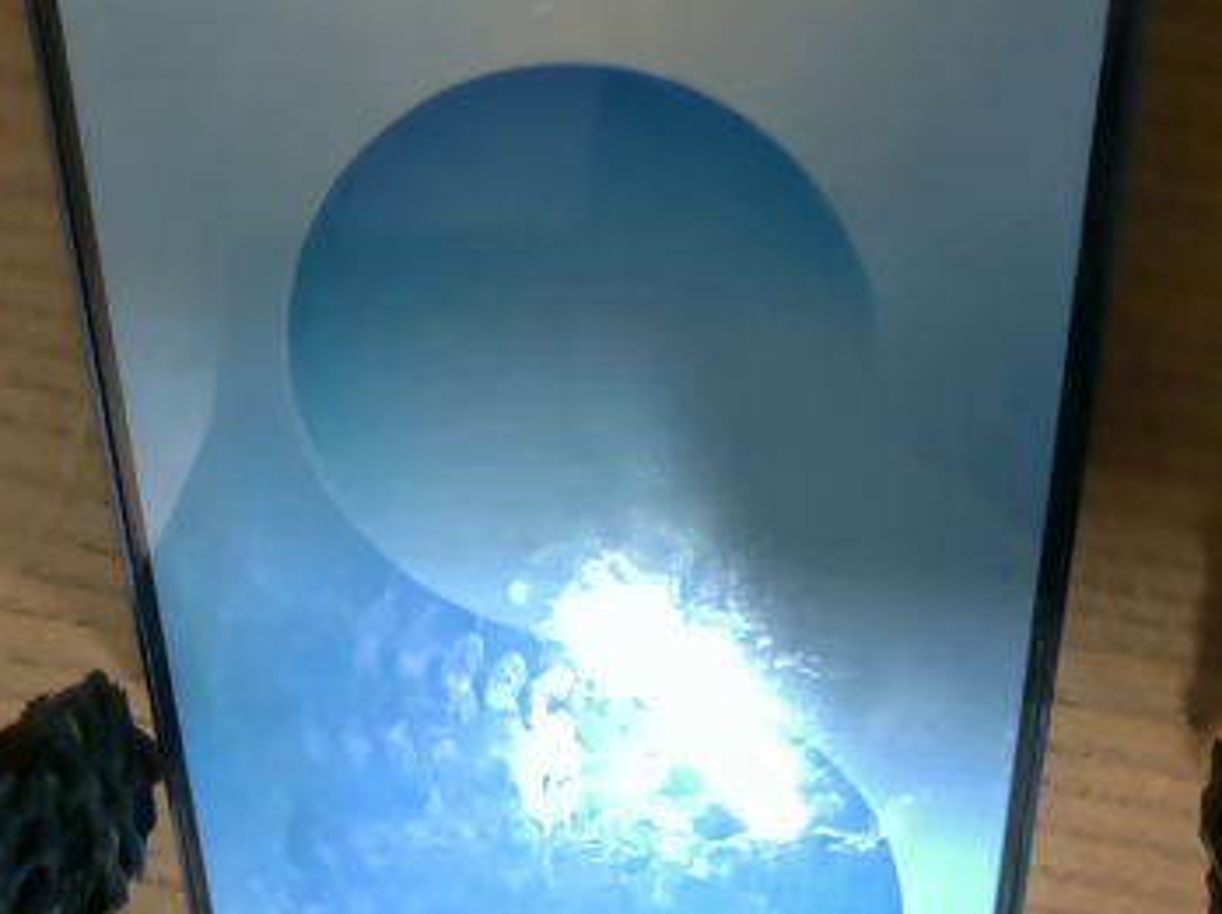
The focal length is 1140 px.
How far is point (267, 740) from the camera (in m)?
0.10
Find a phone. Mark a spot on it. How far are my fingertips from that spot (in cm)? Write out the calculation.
Where the fingertips would meet: pixel (661, 780), depth ≈ 9.5 cm
Phone: pixel (582, 54), depth ≈ 7.8 cm
Ahead = object depth − fingertip depth = 7.8 − 9.5 = -1.7 cm
Right of the fingertips ≈ -0.5 cm
Down from the fingertips ≈ -5.6 cm
Total distance = √(ahead² + right² + down²) = √((-1.7)² + (-0.5)² + (-5.6)²) = 5.9 cm
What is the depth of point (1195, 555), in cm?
9.6
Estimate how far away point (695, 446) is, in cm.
8.7
